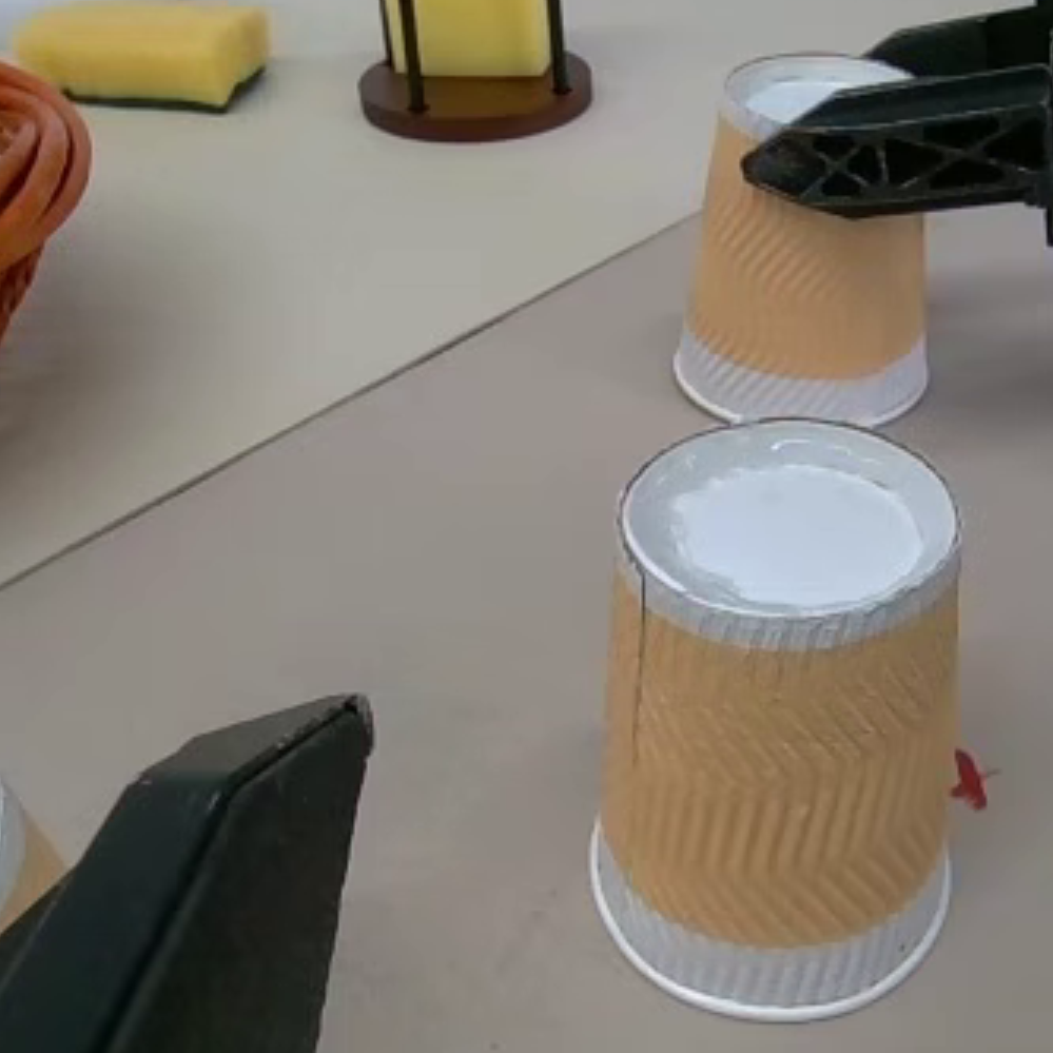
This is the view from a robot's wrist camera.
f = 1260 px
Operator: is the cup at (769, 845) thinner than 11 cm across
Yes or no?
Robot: Yes.
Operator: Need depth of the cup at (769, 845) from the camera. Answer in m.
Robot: The cup at (769, 845) sits about 0.19 m away.
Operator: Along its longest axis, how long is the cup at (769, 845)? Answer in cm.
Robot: It's about 10 cm long.
